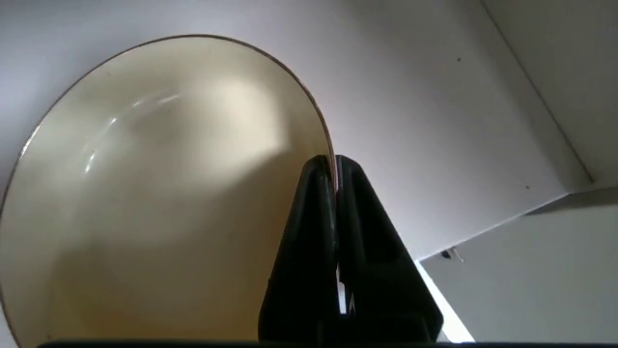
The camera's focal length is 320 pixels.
How much is the distance from point [63, 246] to point [54, 155], in cm? A rough figure will do. 5
I want to know how far point [63, 246] is from the camera. I need it in cm. A rough figure will do. 16
Distance from point [114, 128] to point [75, 139], in cm? A rough figure will do. 2
Estimate the camera's range to point [75, 139]. I need it in cm. A rough figure will do. 17
